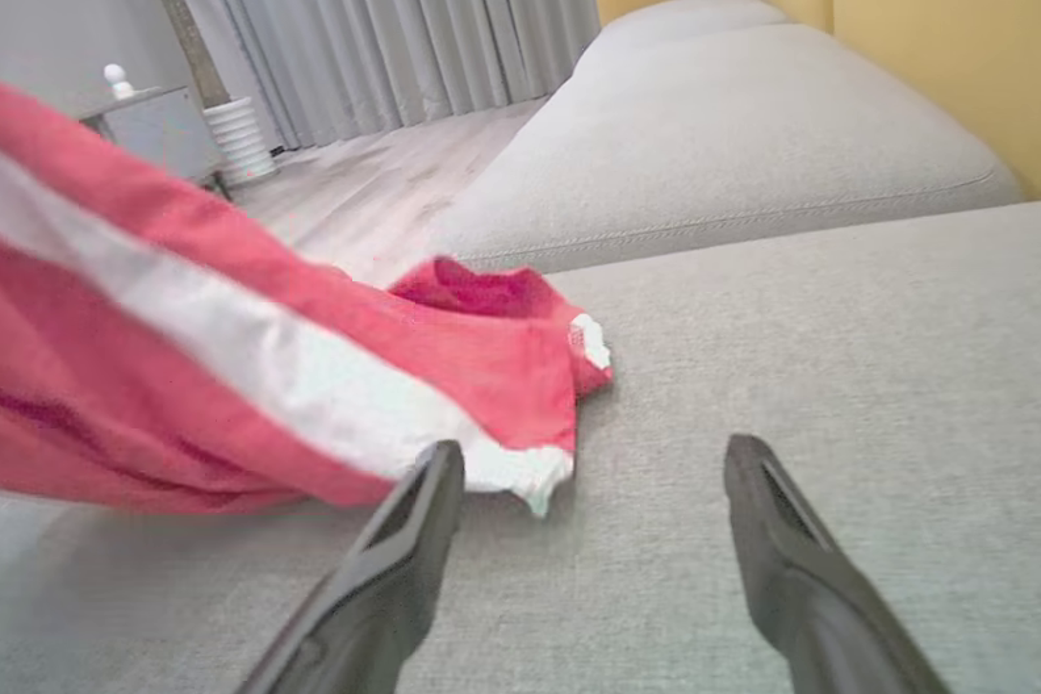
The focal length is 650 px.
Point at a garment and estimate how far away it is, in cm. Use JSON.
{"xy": [37, 326], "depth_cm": 20.9}
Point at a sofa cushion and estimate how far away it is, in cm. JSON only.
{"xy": [720, 136], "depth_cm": 63.2}
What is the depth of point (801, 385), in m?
0.240
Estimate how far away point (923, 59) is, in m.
0.824
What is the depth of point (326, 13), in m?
3.317
